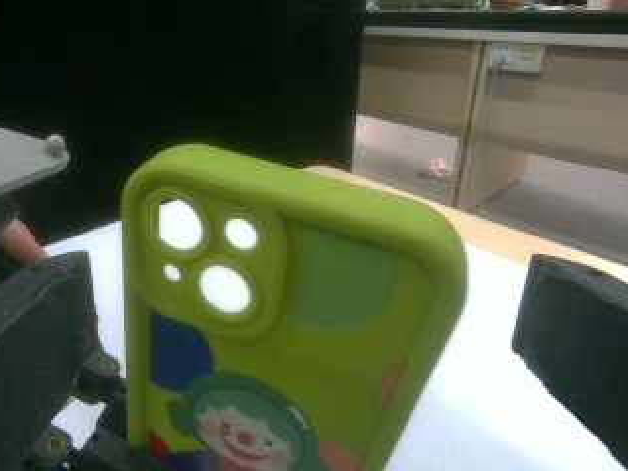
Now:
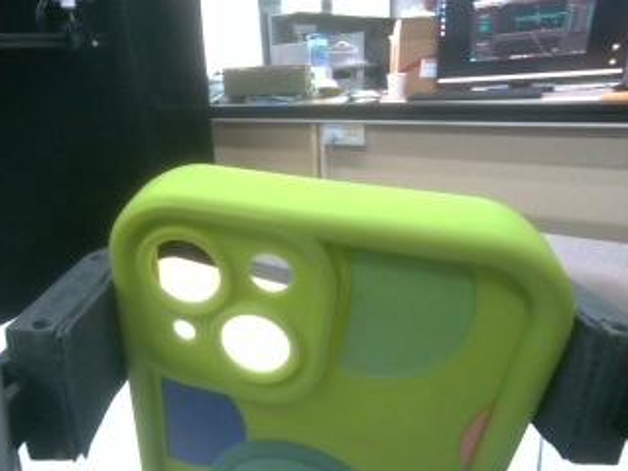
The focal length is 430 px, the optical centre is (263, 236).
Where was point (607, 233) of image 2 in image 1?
out of view
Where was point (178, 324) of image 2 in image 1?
moved
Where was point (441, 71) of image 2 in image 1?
out of view
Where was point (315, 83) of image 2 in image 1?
out of view
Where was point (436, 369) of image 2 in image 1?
moved
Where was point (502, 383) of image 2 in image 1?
moved
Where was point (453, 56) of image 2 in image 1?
out of view
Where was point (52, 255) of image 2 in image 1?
hidden
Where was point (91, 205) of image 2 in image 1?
[227, 112]
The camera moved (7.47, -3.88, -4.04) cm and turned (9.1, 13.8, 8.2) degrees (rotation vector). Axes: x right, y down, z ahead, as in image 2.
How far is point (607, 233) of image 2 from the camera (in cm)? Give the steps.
Same point in image 1: out of view, so can't triangulate
Depth by eye: about 133.6 cm
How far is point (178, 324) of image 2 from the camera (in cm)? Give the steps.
Same point in image 1: it moved, so can't triangulate
Depth by eye: about 8.2 cm
